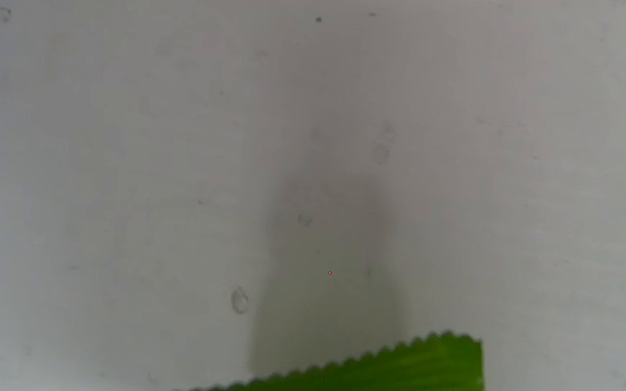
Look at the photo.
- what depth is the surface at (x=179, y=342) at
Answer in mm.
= 117
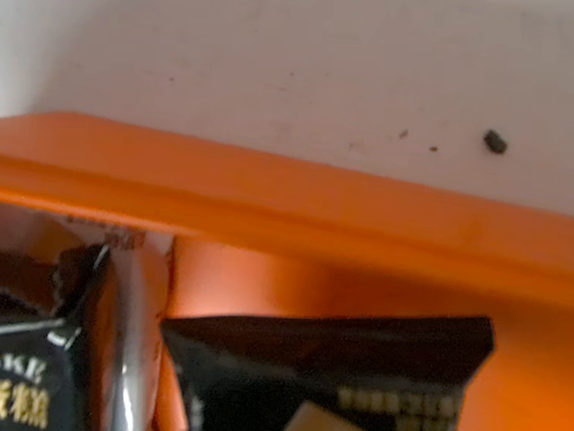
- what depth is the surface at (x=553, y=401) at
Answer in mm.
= 128
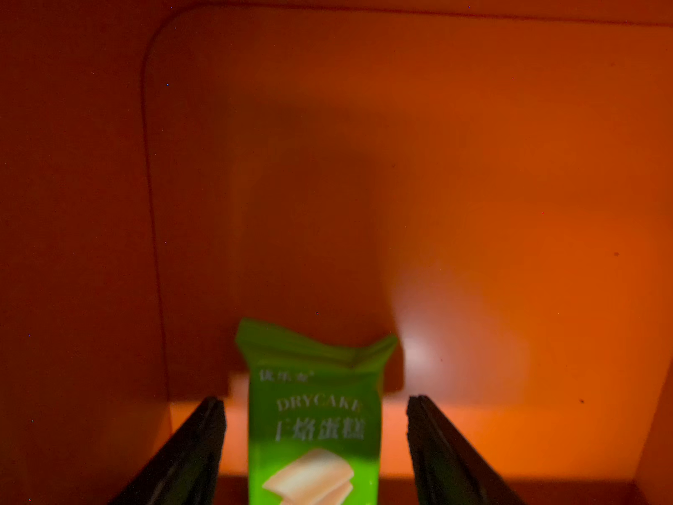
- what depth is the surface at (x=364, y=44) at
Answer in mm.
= 81
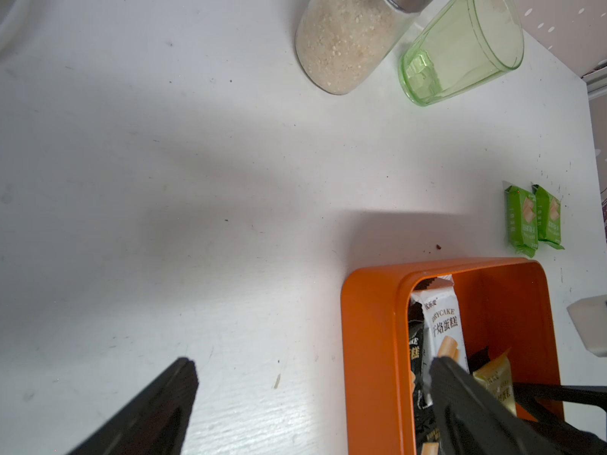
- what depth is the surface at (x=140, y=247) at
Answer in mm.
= 140
